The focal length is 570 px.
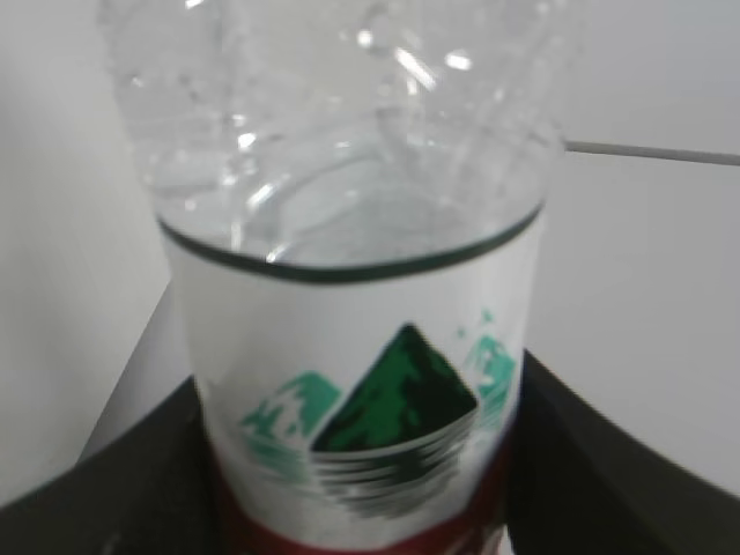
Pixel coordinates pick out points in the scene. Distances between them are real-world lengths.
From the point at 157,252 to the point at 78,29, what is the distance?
0.424 feet

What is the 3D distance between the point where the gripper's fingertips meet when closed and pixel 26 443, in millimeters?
226

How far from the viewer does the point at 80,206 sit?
0.936 ft

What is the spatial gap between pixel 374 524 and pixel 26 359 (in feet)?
0.813

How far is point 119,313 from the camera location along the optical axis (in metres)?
0.319

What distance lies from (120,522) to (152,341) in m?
0.288

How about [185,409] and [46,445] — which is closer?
[185,409]

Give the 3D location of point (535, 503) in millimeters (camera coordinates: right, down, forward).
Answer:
(25, 38, 88)

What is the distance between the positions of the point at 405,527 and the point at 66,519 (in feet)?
0.132

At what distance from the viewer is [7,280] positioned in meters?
0.250

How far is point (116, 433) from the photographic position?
0.303 meters

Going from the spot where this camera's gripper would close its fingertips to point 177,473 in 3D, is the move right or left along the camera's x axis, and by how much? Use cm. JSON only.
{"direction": "left", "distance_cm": 2.5}

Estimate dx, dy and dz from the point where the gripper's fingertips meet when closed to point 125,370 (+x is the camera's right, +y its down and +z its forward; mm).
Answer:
(-137, 39, 199)

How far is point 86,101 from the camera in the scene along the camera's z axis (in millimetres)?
283

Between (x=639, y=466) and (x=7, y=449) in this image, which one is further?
(x=7, y=449)

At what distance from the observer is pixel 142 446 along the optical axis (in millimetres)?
79

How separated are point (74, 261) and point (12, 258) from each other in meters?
0.035

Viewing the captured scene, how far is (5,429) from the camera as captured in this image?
0.255m

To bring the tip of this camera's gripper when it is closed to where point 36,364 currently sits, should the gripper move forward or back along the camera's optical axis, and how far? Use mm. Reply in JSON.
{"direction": "forward", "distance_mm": 147}

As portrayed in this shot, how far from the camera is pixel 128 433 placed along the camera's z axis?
0.084 meters

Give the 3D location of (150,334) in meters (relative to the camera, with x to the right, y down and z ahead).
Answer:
(-0.130, 0.046, 0.334)

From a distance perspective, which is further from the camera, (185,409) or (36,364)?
(36,364)

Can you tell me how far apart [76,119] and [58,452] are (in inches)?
6.65

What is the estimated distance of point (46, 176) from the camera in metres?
0.264

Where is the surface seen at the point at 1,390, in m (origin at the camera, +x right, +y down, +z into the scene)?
(-0.163, 0.059, 0.251)
